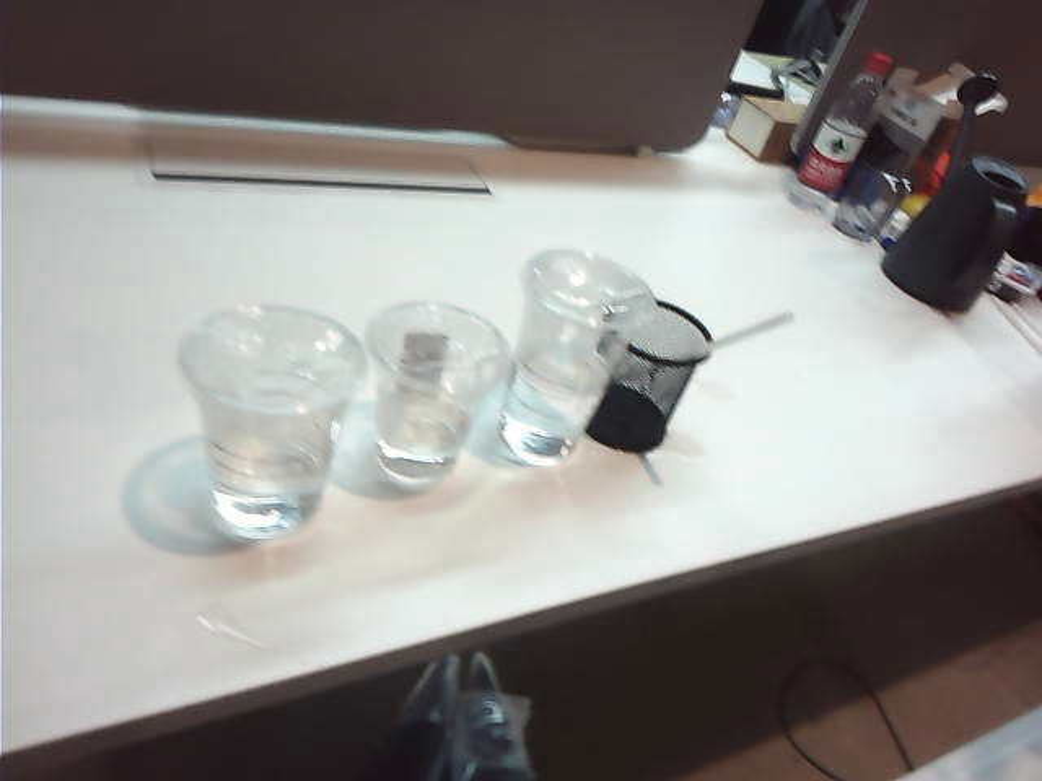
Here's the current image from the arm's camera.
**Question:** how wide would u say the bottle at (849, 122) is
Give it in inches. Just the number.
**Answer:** 2.6

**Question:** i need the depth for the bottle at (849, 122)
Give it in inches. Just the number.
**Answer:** 44.7

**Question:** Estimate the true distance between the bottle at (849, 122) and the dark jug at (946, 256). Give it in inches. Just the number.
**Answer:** 11.3

